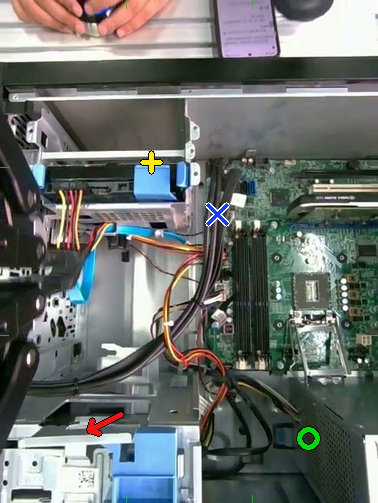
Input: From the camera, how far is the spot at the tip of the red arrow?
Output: 17.6 centimetres
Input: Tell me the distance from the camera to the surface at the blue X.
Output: 29.2 centimetres
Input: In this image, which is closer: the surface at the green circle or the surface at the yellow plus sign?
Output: The surface at the yellow plus sign
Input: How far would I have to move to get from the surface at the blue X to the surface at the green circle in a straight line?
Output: 22.8 centimetres
